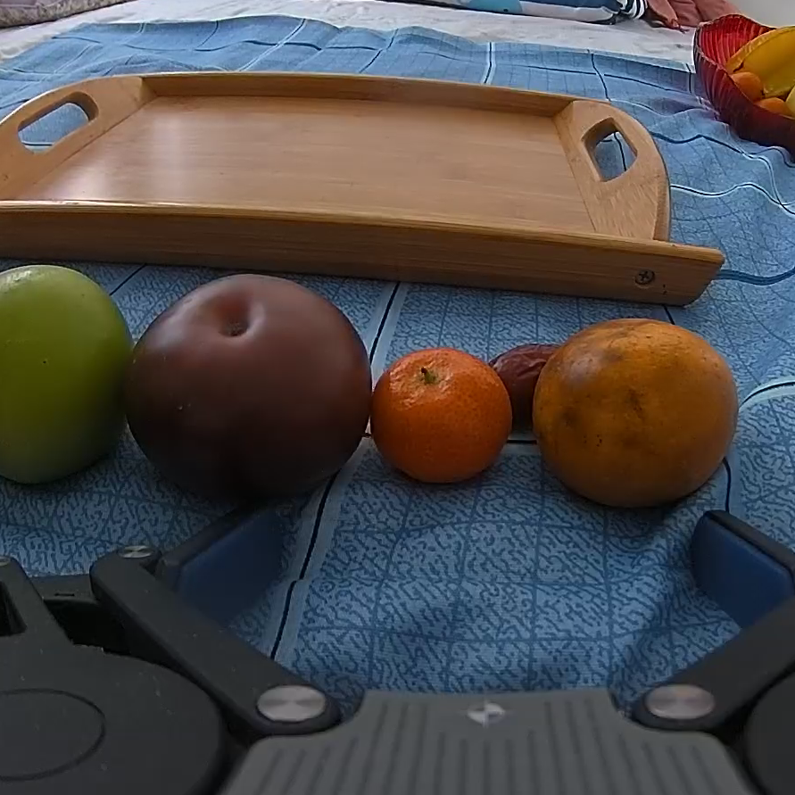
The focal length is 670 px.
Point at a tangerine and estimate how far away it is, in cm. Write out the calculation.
Location: (439, 405)
Endpoints: (370, 415), (511, 415)
Apparent size = 511 - 370 = 141 px
Physical size: about 3.5 cm
Depth = focal length * physical size / apparent size = 670 * 3.5 / 141 = 16.6 cm
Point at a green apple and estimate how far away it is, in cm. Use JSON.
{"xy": [32, 352], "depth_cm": 13.5}
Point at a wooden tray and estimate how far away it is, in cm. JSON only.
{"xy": [414, 179], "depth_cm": 32.8}
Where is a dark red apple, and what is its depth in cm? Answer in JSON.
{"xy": [251, 381], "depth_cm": 13.9}
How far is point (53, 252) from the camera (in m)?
0.24
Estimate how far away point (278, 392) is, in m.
0.14
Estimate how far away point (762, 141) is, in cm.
51.9
